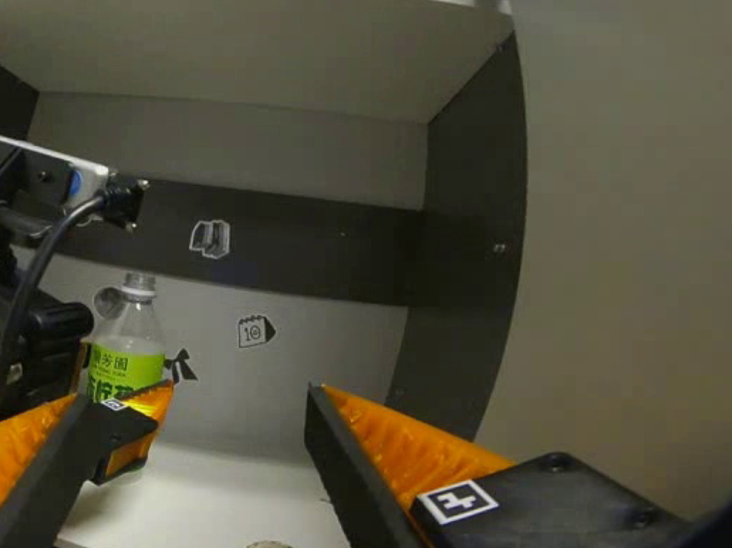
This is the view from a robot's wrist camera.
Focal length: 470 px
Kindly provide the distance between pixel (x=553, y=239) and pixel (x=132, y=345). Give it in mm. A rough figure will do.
309 mm
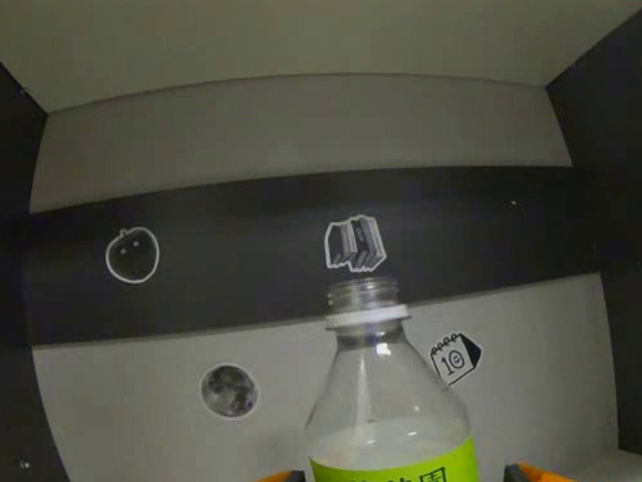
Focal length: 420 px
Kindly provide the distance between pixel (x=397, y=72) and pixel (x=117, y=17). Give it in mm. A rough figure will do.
249 mm
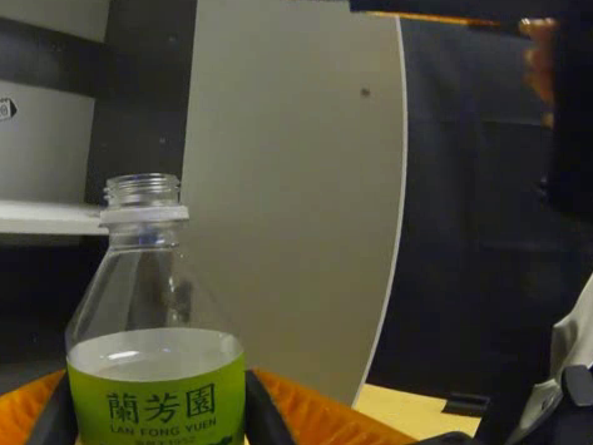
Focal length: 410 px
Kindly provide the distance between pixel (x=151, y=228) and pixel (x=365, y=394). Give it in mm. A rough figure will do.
671 mm
